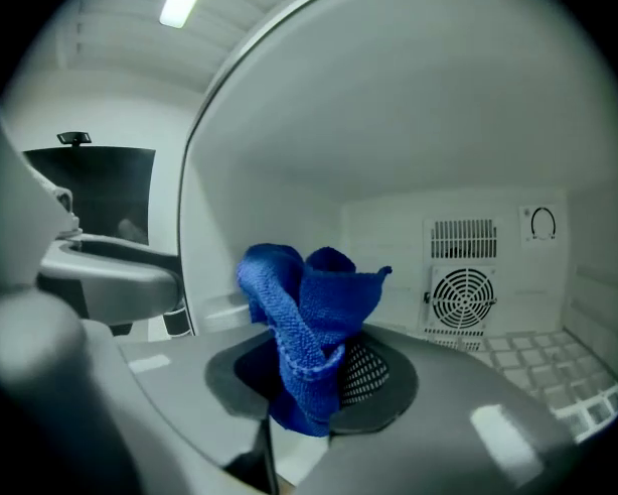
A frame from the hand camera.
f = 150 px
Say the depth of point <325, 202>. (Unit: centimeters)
About 19.6 centimeters
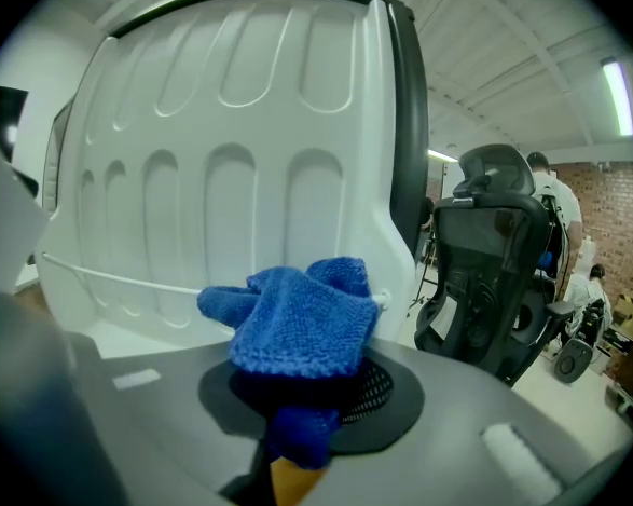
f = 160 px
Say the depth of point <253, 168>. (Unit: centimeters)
About 9.2 centimeters
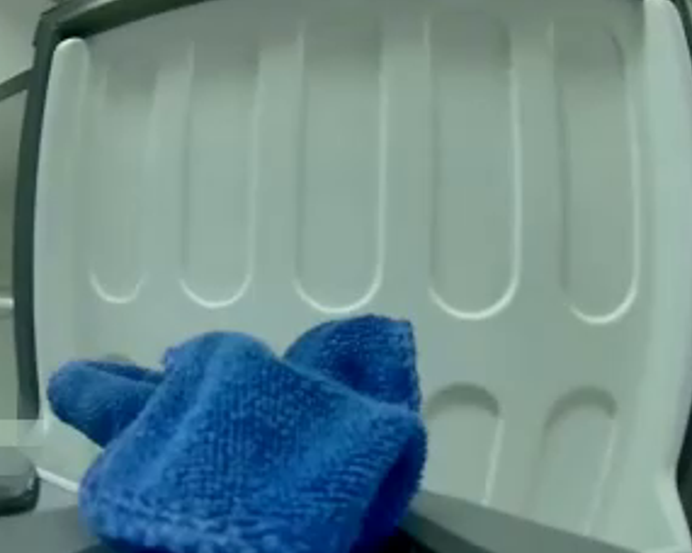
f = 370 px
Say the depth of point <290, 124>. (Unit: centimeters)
About 16.2 centimeters
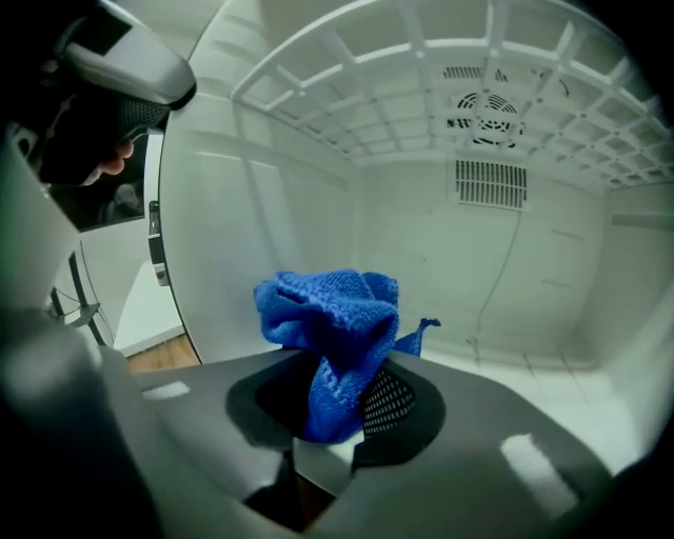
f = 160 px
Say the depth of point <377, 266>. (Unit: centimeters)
About 21.9 centimeters
